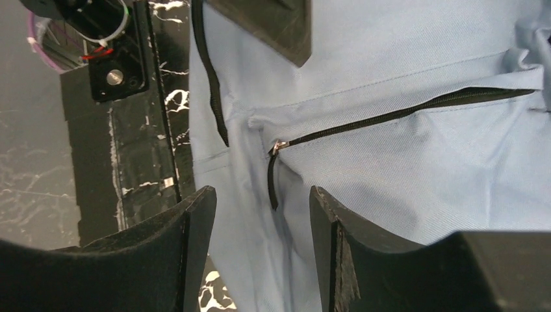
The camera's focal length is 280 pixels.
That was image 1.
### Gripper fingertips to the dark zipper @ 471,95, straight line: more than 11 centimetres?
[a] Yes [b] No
[a]

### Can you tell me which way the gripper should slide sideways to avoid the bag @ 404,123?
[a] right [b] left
[b]

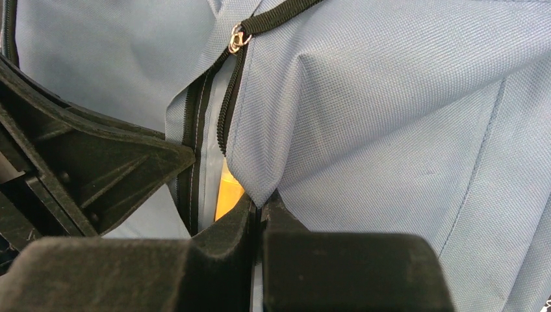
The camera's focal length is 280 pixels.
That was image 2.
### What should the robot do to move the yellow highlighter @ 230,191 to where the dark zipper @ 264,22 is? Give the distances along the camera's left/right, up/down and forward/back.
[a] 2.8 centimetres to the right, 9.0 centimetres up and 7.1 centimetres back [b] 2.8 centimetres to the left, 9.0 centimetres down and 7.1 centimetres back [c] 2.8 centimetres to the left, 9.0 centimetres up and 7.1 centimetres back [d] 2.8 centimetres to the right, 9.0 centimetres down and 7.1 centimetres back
[a]

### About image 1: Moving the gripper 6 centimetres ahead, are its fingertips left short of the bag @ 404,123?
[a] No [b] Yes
[b]

